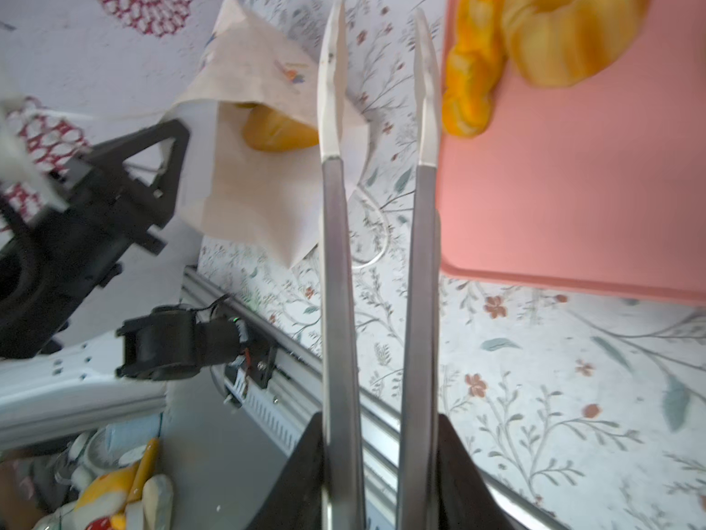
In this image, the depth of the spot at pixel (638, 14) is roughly 6.7 inches.
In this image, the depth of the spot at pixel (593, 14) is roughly 6.6 inches.
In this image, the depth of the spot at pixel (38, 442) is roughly 24.5 inches.
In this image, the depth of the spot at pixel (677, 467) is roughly 6.3 inches.
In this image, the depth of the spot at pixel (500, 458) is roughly 9.1 inches.
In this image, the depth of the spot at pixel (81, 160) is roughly 9.6 inches.
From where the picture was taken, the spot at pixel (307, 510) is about 2.7 inches away.
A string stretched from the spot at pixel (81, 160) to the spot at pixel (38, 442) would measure 25.5 inches.
